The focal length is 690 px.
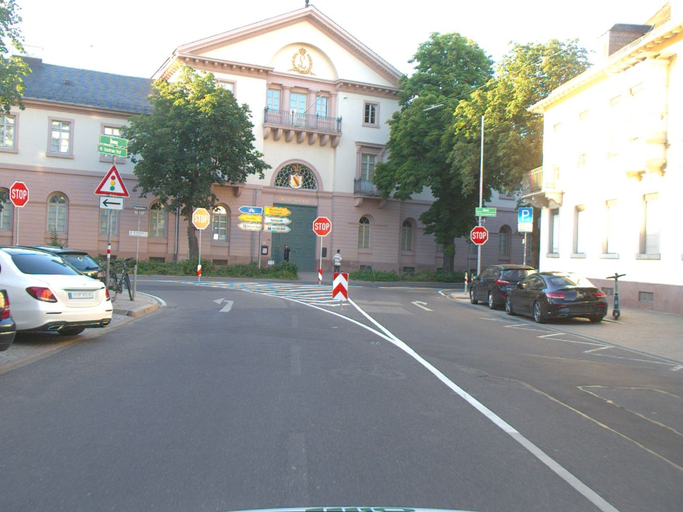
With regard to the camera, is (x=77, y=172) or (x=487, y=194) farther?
(x=487, y=194)

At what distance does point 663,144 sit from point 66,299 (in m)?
18.7

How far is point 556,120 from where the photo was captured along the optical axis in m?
31.0

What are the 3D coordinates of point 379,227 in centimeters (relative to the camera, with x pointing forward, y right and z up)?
(5097, 280, 203)

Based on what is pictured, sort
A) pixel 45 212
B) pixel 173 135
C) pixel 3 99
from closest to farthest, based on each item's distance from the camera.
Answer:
pixel 3 99 → pixel 173 135 → pixel 45 212

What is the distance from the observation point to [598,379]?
9.68 metres

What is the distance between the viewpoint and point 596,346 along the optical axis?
13965mm

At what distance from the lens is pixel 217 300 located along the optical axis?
873 inches

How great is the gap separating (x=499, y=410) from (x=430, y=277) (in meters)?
39.6

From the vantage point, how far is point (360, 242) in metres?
50.9

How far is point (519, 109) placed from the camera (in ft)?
116

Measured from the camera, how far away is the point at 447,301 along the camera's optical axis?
1046 inches

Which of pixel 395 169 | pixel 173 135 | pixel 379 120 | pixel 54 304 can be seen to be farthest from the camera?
pixel 379 120

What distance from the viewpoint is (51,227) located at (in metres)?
42.0

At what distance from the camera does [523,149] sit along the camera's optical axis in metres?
36.4

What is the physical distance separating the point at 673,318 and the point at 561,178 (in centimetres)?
1176

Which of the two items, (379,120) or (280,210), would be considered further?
(379,120)

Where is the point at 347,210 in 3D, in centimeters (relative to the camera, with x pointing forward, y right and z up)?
(4979, 40, 312)

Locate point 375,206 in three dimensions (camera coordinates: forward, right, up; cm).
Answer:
(5076, 247, 345)

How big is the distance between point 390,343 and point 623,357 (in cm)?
409

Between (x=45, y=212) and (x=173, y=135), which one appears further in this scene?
(x=45, y=212)

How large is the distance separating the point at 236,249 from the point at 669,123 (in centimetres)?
3001

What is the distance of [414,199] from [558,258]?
76.4 feet
